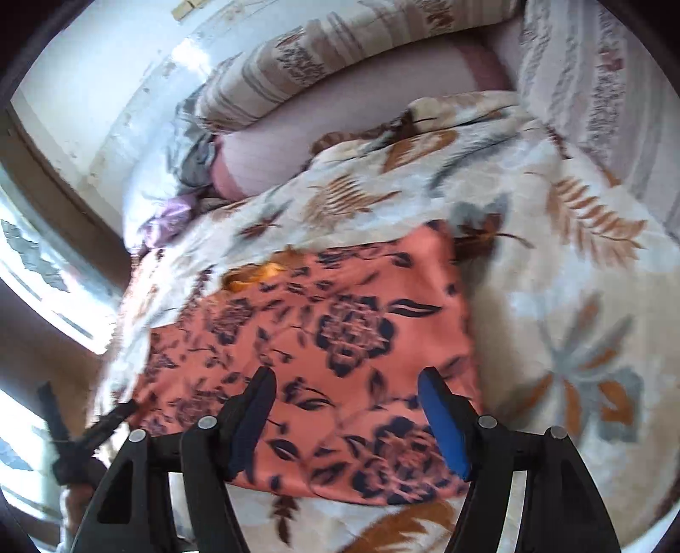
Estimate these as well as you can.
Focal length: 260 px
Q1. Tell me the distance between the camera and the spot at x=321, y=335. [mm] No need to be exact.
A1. 239 mm

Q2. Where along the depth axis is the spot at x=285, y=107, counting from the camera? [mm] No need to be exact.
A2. 457 mm

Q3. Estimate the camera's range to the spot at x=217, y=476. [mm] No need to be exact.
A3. 53 mm

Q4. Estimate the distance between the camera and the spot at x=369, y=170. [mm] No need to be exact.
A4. 408 mm

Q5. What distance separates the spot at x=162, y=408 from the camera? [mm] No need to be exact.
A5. 275 mm

